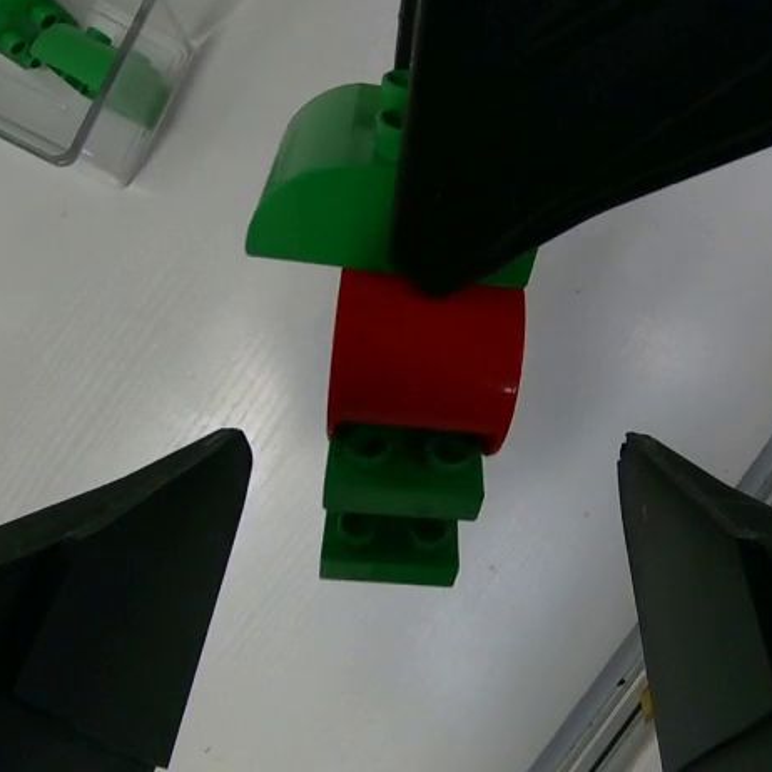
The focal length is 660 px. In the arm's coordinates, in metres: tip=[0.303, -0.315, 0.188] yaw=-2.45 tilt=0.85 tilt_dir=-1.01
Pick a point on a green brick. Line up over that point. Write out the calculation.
Green brick: at (365, 547)
Going straight down, the gripper lands at: (421, 450)
Offset right in the picture ~ -0.013 m
Offset up in the picture ~ -0.020 m
Picture right, in the arm's axes = (cos(yaw), sin(yaw)) = (cos(-2.45), sin(-2.45)) = (-0.770, -0.638)
Picture up, in the arm's axes = (-sin(yaw), cos(yaw)) = (0.638, -0.770)
Move = offset right * picture right + offset up * picture up = -0.013 * (-0.770, -0.638) + (-0.020) * (0.638, -0.770) = (-0.003, 0.024) m
Goal = tip + move = (0.303, -0.315) + (-0.003, 0.024) = (0.300, -0.291) m
Length of the move = sqrt((-0.003)**2 + 0.024**2) = 0.024 m
Lined up before moving (within 0.02 m)? 0.024 >= 0.02, so no
